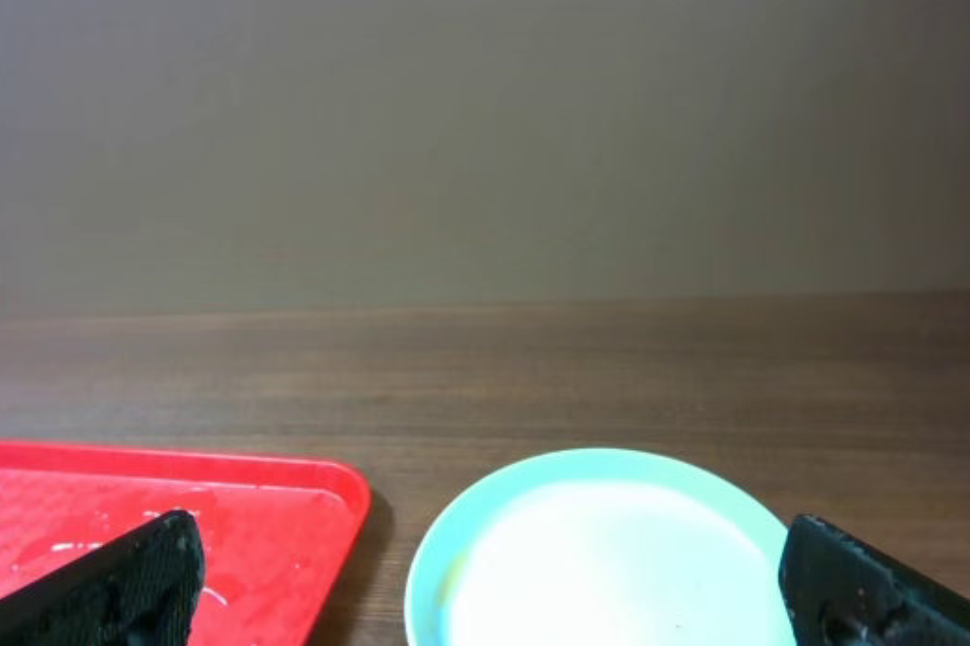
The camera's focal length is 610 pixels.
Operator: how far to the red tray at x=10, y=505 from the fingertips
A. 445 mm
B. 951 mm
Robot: A. 445 mm
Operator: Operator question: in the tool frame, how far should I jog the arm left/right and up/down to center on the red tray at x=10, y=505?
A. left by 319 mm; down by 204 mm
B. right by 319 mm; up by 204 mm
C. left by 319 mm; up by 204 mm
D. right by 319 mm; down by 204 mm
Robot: A. left by 319 mm; down by 204 mm
